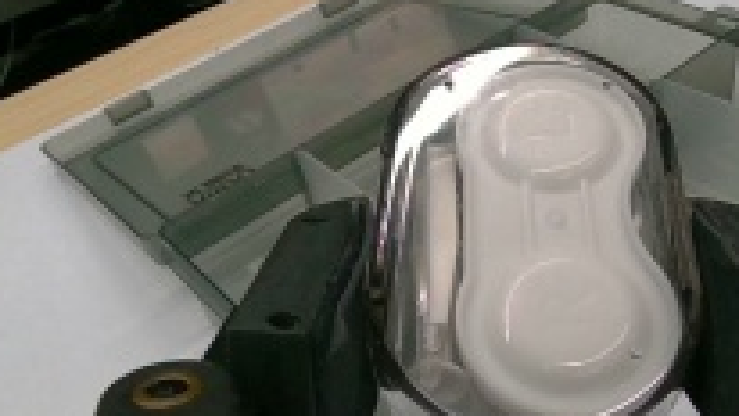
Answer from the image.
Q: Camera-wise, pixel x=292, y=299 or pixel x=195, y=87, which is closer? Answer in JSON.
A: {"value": "pixel x=292, y=299"}
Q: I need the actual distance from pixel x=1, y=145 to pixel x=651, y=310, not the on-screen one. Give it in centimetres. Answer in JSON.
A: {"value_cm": 39.2}
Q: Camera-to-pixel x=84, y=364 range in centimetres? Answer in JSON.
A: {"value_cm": 25.8}
